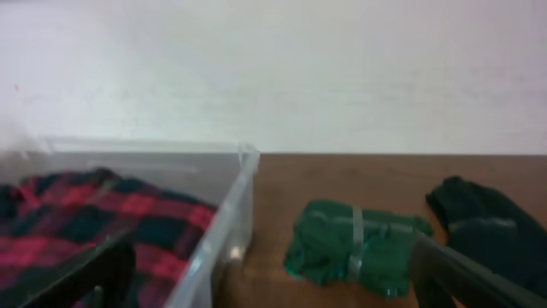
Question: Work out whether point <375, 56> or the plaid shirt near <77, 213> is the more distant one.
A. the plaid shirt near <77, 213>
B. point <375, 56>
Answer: B.

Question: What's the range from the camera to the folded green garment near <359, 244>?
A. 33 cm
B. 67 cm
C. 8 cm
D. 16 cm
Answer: A.

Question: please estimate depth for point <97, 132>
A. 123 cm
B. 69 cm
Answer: B.

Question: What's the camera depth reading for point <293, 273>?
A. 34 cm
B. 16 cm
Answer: A.

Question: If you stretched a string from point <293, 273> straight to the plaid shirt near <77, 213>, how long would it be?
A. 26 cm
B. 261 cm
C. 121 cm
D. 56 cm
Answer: A.

